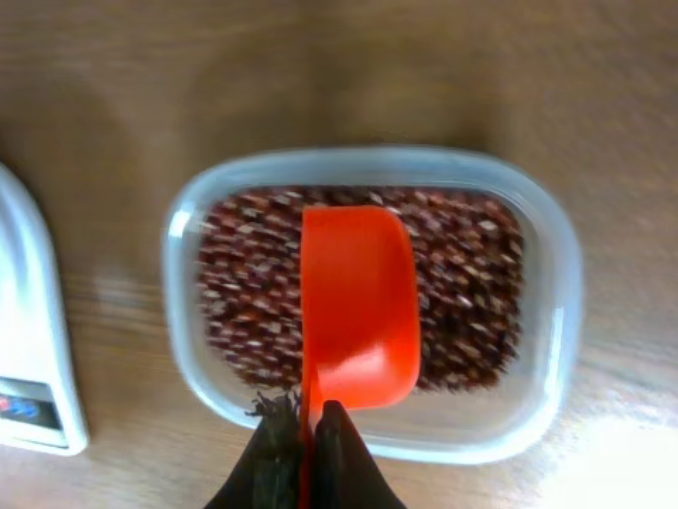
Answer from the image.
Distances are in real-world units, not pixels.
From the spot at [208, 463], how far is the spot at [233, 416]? Somewhere around 13.2 centimetres.
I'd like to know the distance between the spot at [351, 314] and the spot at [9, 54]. Around 31.8 centimetres, point to point.
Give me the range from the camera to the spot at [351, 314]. The depth is 11.4 centimetres.
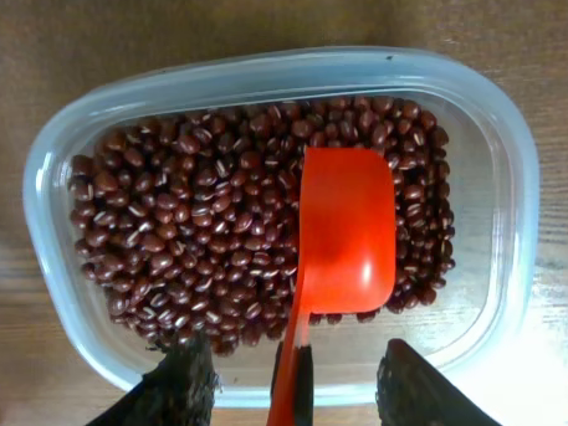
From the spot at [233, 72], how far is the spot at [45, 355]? Somewhere around 22.8 centimetres.
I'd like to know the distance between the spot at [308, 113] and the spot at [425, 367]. Around 9.8 centimetres, point to point.
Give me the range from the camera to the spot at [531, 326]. The depth is 21.0 centimetres.
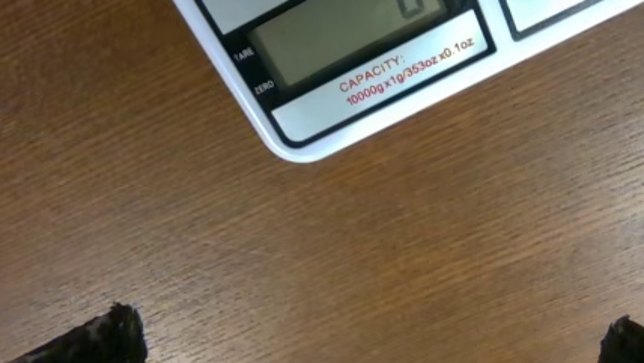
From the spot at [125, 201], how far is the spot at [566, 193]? Somewhere around 15.5 centimetres.
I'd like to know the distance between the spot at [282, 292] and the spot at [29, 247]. Around 9.2 centimetres, point to point.
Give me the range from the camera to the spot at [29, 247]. The depth is 18.9 centimetres.
